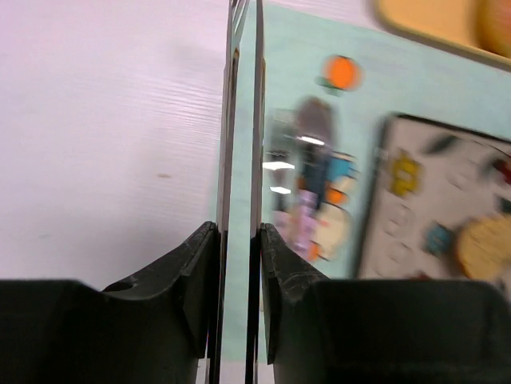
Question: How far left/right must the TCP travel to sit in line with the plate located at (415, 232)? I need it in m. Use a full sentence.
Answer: Measured sideways from the fingers, the position of the plate located at (415, 232) is 0.186 metres to the right.

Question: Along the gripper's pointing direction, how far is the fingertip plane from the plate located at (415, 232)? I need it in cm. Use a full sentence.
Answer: Ignoring sideways offset, the plate located at (415, 232) is ahead of the fingertips along the approach axis by 10.3 centimetres.

